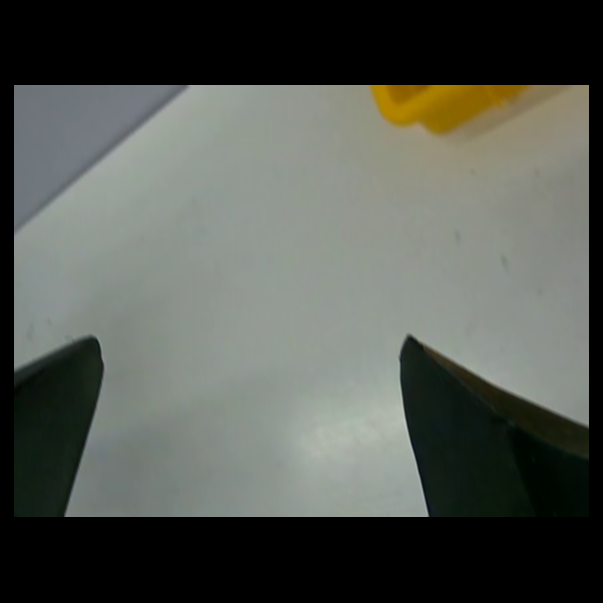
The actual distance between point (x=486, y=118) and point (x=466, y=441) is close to 32 cm.
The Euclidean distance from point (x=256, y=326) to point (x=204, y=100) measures 26 cm.
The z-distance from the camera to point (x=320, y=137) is 45 cm.
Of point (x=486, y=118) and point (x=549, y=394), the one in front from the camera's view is point (x=549, y=394).
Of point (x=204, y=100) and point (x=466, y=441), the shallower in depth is point (x=466, y=441).
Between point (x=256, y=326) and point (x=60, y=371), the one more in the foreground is point (x=60, y=371).
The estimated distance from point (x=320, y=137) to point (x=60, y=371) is 37 cm.
